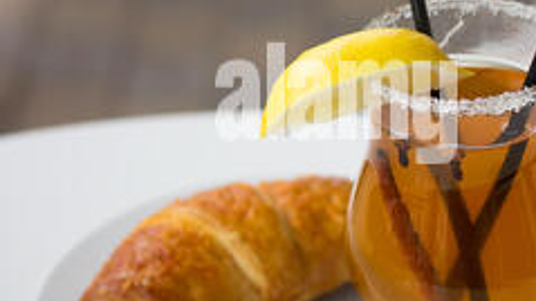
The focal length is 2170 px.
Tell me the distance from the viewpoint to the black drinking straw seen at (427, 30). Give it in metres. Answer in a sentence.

From where the picture was taken, the black drinking straw seen at (427, 30) is about 0.733 metres away.

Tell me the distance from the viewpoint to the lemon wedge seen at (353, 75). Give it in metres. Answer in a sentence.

From where the picture was taken, the lemon wedge seen at (353, 75) is about 0.690 metres away.

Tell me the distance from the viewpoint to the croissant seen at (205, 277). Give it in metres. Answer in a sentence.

From where the picture was taken, the croissant seen at (205, 277) is about 0.805 metres away.

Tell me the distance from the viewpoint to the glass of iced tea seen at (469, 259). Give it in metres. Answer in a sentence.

From where the picture was taken, the glass of iced tea seen at (469, 259) is about 0.716 metres away.

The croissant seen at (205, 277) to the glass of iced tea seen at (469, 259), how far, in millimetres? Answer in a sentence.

The estimated distance from the glass of iced tea seen at (469, 259) to the croissant seen at (205, 277) is 129 millimetres.

